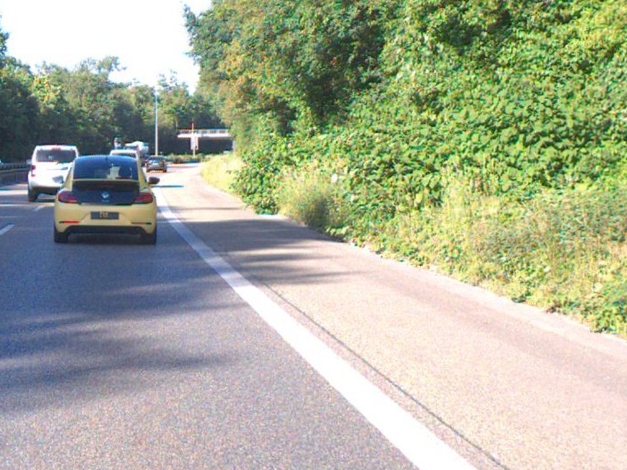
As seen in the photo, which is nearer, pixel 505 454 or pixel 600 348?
pixel 505 454

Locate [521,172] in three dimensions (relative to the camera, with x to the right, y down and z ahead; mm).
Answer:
(3198, -927, 22733)

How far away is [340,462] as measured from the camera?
7.40 m

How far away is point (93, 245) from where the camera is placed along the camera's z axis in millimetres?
23193

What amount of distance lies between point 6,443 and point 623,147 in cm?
1682

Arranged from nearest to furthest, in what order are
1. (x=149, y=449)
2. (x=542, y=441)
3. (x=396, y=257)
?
(x=149, y=449)
(x=542, y=441)
(x=396, y=257)

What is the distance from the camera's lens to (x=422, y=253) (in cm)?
2125

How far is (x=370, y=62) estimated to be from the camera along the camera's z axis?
47026mm

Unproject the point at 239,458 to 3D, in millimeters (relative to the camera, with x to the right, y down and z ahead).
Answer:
(-379, 1085, 7346)

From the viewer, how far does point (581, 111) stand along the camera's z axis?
23327mm

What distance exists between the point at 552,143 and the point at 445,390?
14.2 metres

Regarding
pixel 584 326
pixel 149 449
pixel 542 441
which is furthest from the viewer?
pixel 584 326

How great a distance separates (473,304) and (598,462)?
7265 millimetres

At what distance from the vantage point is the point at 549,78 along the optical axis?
27.3 m

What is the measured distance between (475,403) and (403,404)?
19.5 inches

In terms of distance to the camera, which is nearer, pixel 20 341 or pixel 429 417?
pixel 429 417

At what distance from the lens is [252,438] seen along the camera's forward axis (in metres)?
7.89

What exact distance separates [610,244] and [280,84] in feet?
154

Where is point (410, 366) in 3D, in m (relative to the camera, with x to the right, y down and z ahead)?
(0.70, 0.92, 10.70)

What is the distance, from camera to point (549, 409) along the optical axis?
9190 millimetres

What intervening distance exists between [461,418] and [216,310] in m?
5.37

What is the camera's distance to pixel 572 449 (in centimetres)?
795
